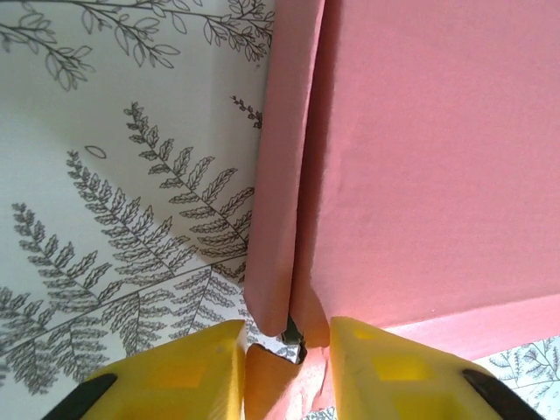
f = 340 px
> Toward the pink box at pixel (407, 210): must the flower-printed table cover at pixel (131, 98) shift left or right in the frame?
right
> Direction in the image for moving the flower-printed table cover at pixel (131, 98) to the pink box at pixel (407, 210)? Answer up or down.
down
